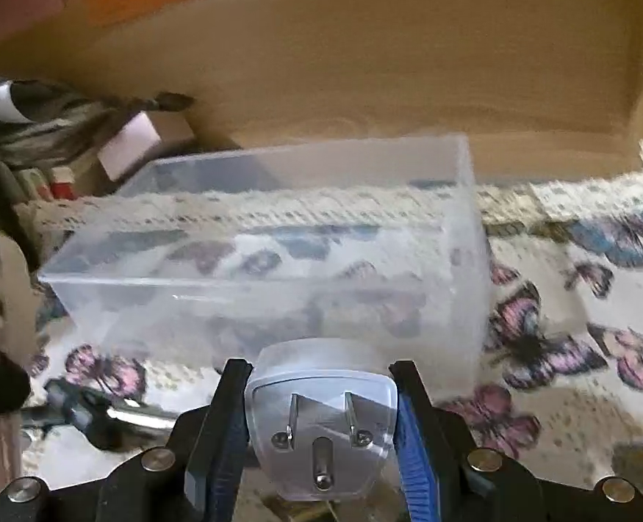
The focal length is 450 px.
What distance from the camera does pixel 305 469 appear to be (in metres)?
0.103

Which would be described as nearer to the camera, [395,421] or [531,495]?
[531,495]

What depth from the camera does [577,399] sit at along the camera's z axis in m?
0.200

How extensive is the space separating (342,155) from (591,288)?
7.78 inches

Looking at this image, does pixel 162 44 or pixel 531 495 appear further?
pixel 162 44

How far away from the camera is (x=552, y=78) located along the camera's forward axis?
34.4 centimetres

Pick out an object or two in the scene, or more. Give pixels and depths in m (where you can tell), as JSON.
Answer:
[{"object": "black handle", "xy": [107, 412], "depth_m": 0.229}, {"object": "clear plastic box", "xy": [270, 248]}, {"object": "white three-pin plug adapter", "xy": [321, 423], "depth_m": 0.103}]

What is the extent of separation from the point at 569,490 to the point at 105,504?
0.082m

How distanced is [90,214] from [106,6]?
216 mm

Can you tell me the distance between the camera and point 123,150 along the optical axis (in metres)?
0.388

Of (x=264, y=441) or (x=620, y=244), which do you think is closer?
(x=264, y=441)

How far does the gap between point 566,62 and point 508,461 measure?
0.378m

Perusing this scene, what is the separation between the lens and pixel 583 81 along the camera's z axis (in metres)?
0.336

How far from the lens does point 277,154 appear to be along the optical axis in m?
0.334

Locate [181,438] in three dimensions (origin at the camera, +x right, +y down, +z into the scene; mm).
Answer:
(-29, 36, 85)

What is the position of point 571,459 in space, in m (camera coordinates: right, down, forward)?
(0.116, 0.092, 0.173)

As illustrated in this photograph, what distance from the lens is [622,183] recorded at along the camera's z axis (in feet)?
1.011

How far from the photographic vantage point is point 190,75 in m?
0.411
